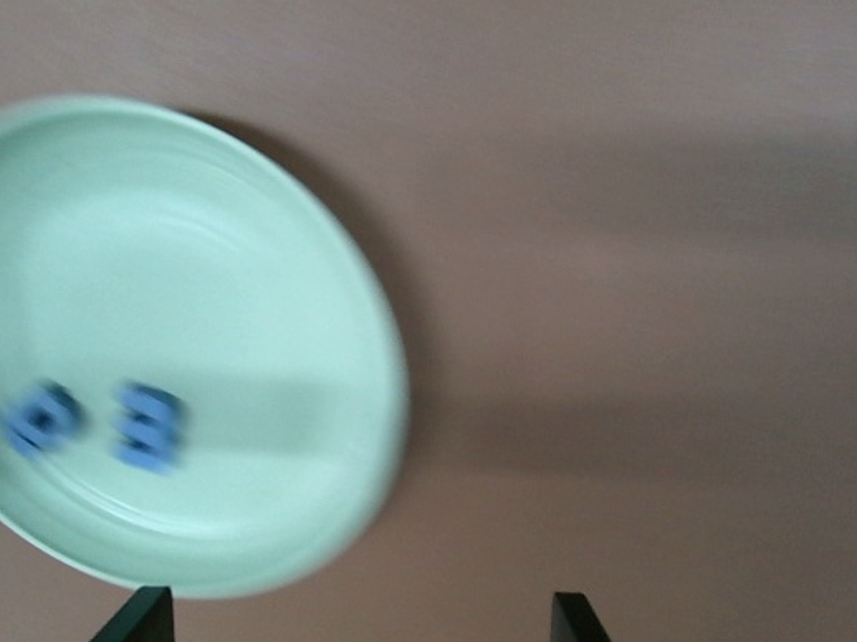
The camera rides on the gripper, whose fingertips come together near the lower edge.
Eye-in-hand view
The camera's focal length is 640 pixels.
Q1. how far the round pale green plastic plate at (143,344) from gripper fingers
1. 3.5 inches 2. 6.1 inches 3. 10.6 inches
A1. 2.

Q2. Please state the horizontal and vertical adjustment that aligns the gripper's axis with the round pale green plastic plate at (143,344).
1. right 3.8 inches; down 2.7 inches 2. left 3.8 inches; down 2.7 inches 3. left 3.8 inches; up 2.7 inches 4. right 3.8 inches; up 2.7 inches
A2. 3.

